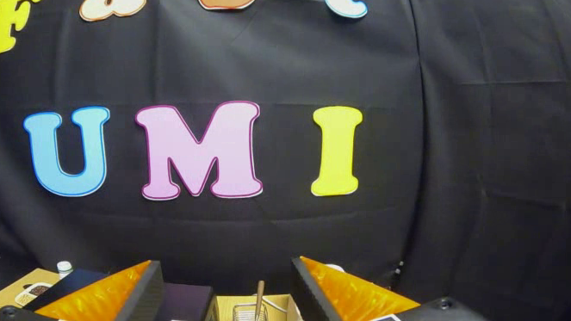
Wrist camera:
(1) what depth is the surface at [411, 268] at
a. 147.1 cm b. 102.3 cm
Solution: b
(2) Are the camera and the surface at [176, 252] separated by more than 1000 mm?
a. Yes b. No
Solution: b
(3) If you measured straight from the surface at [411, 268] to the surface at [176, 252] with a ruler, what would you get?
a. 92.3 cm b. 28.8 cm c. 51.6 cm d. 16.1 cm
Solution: a
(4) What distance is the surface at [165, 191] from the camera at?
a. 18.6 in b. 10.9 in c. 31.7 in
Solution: c
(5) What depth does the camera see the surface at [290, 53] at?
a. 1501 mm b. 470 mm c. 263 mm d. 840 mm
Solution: d
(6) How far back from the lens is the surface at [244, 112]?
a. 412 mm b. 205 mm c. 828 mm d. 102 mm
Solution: c
